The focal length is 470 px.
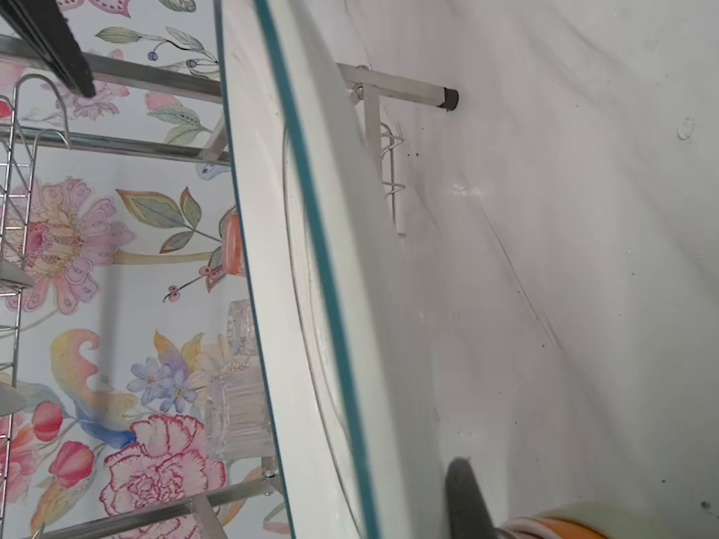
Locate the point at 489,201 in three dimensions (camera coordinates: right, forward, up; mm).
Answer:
(95, 324, 46)

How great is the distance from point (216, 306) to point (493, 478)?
0.464 m

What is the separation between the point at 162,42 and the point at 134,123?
119 mm

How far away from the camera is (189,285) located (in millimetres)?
671

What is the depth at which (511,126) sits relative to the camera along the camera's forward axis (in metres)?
0.305

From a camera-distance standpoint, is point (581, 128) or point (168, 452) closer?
point (581, 128)

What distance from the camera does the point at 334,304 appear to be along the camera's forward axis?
6.4cm

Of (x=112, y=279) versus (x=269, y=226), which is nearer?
(x=269, y=226)

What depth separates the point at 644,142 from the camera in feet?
0.710

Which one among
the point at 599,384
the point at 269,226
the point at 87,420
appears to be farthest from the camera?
the point at 87,420

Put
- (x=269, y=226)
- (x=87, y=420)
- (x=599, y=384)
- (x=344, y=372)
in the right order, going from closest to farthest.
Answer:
(x=344, y=372) < (x=269, y=226) < (x=599, y=384) < (x=87, y=420)

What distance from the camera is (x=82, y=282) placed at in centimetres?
62.3

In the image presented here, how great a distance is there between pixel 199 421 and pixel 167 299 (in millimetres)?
152

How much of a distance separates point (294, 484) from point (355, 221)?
0.526ft

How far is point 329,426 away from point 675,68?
21.9 centimetres

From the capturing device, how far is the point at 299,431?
20.1 cm

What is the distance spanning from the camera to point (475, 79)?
340 mm

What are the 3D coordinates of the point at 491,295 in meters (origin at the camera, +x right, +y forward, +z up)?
(0.095, 0.325, -0.016)

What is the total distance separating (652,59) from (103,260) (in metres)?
0.628

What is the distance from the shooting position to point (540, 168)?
28.1 centimetres

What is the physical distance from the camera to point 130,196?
0.652 meters

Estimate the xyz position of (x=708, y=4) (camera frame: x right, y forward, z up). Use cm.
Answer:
(16.2, 18.5, 11.5)

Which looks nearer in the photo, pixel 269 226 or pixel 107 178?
pixel 269 226
